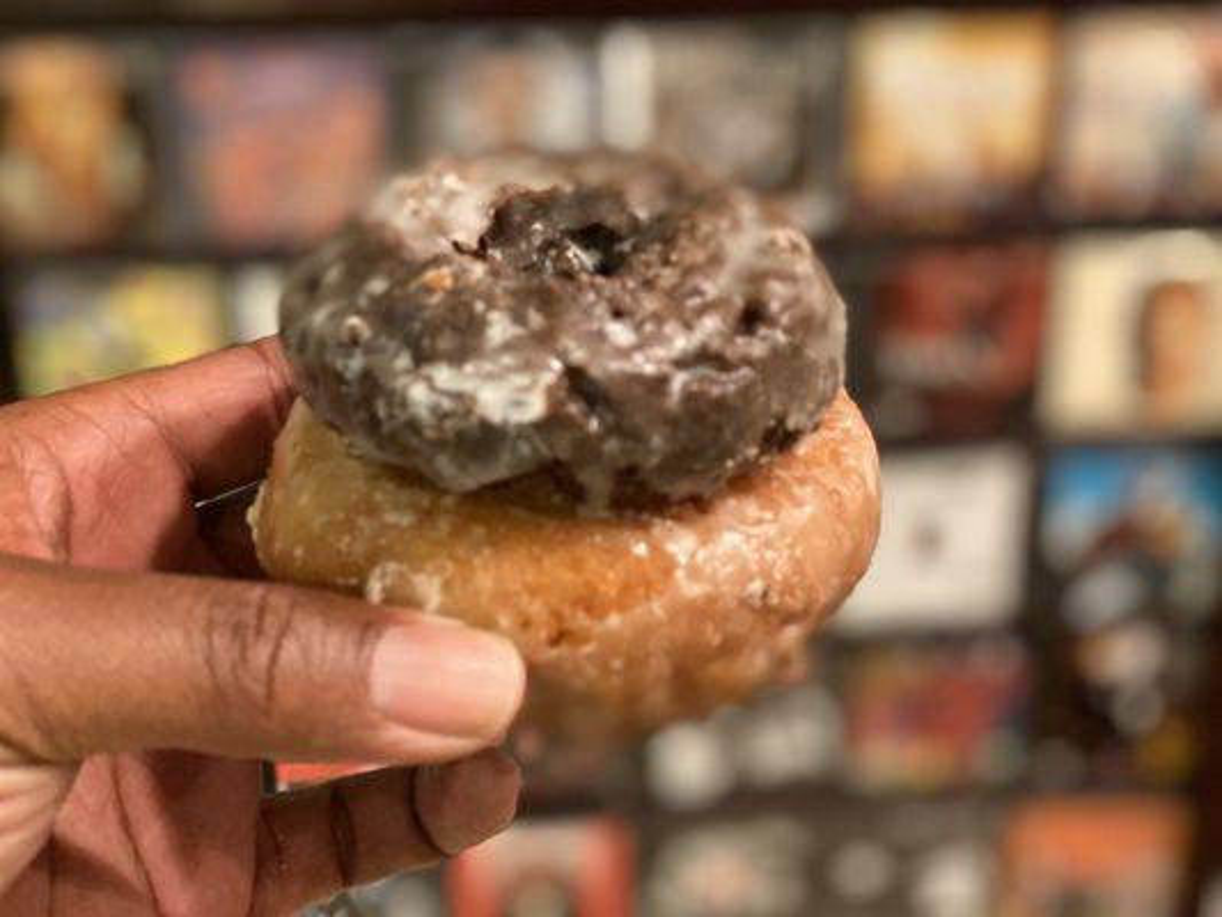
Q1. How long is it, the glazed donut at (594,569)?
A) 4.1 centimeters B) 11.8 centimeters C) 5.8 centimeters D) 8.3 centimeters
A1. D) 8.3 centimeters

